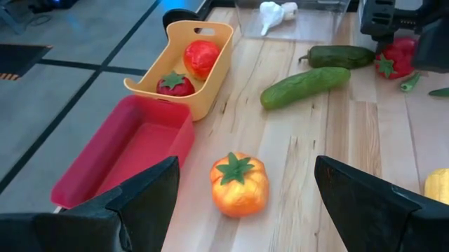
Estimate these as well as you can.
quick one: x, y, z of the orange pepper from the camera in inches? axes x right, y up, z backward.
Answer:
0.6, -2.3, -10.5
